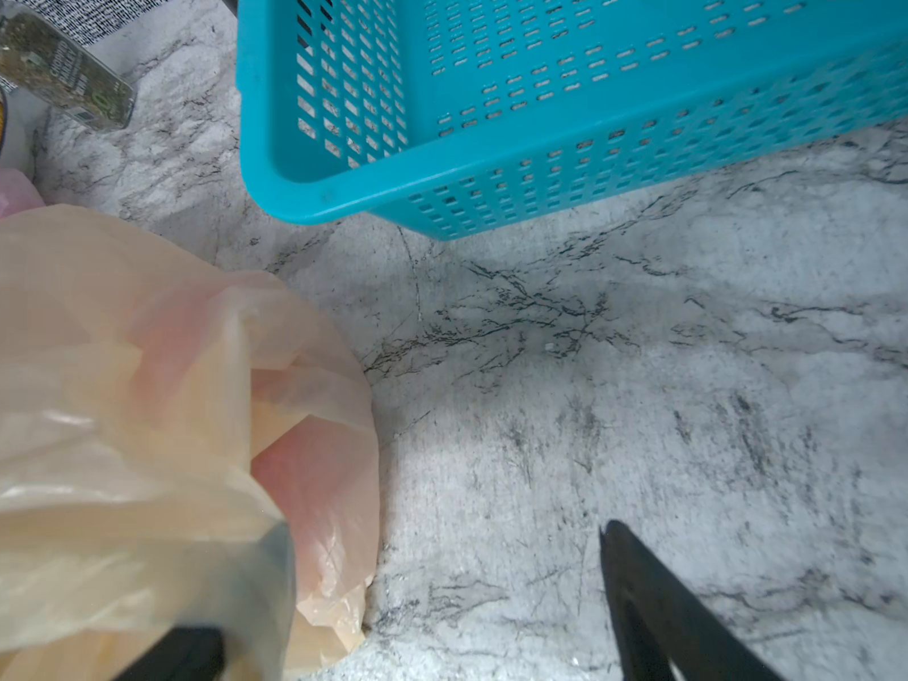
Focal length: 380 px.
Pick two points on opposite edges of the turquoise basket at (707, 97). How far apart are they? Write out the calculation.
Actual size ≈ 26.6 cm
Opposite edges: (241, 119), (889, 119)
Apparent size = 889 - 241 = 648 px
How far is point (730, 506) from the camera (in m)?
0.16
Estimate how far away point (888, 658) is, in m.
0.13
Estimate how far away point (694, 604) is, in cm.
6.7
